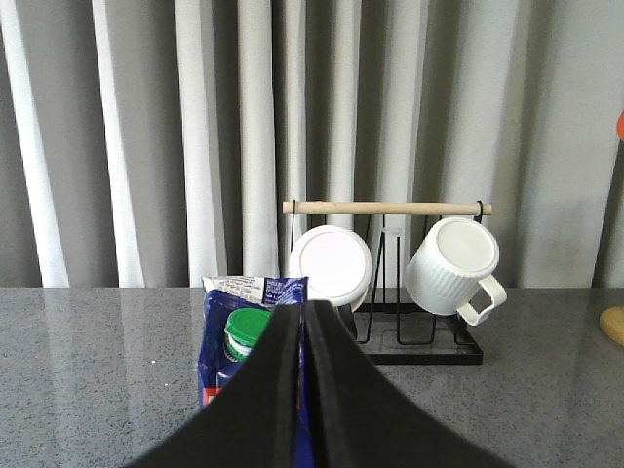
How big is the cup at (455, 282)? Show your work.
Actual size ≈ 11.2 cm
Edge pixels: (436, 313), (489, 231)
Size in pixels = √((489 - 436)² + (313 - 231)²) = 98 px
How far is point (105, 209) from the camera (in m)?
0.73
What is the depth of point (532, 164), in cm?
72.2
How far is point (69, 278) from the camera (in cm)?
71.5
